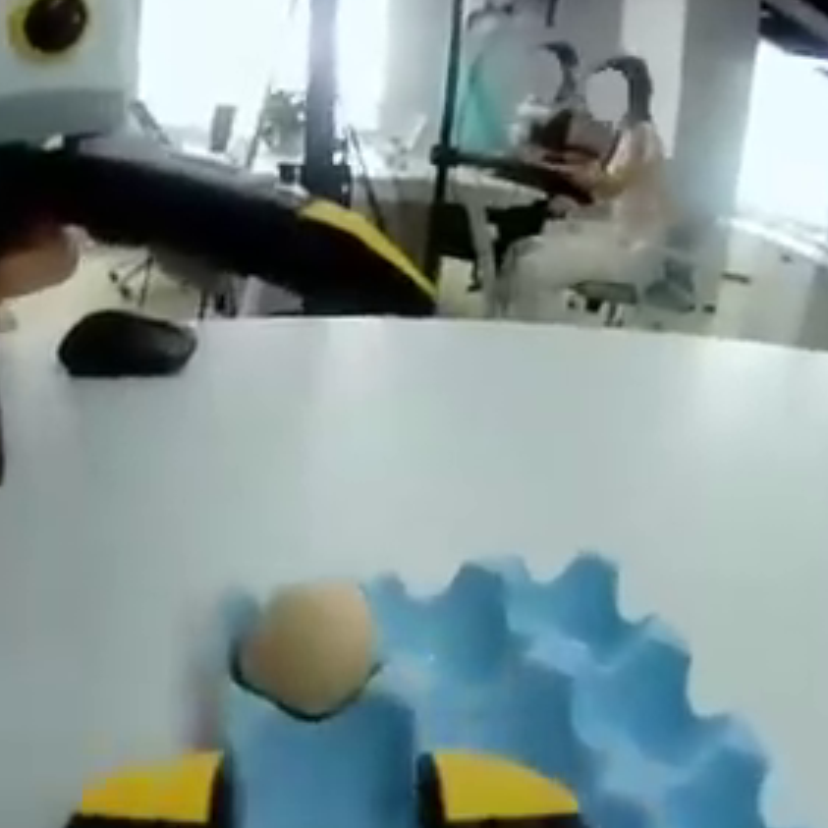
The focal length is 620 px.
Prompt: Could you tell me whether the egg at <313, 646> would fit into a gap 2 inches wide?
Response: yes

Prompt: Find the real distance, not the image one, between the egg at <313, 646> and the black computer mouse at <128, 346>. In inches, please.
Response: around 11.8 inches

Prompt: For this photo, is the black computer mouse at <128, 346> or the egg at <313, 646> closer to the camera?
Response: the egg

Prompt: distance from camera to the tray at <614, 682> (inches)?
Response: around 6.9 inches

